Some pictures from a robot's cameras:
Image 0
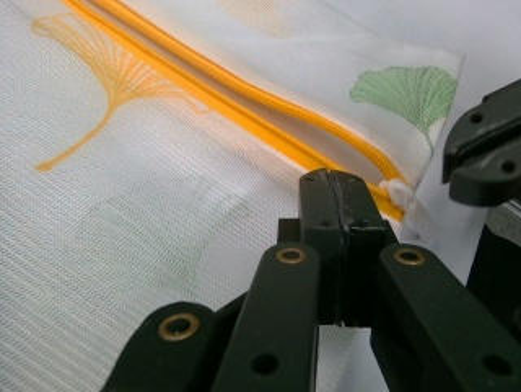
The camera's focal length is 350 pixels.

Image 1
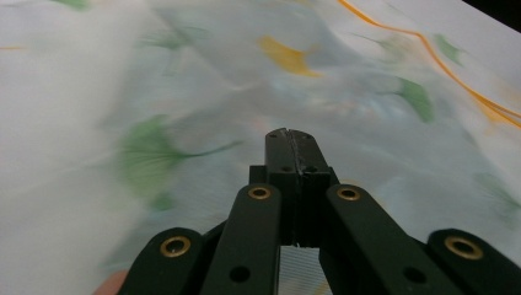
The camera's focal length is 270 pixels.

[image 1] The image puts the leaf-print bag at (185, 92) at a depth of 21 centimeters.
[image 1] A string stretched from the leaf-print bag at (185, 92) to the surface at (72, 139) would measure 8 centimeters.
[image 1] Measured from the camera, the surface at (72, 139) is 16 centimeters away.
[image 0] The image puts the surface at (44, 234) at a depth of 9 centimeters.
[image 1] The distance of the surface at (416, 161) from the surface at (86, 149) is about 24 centimeters.
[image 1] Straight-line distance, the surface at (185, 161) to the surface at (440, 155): 20 centimeters.
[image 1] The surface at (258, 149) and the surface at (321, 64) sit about 12 centimeters from each other.
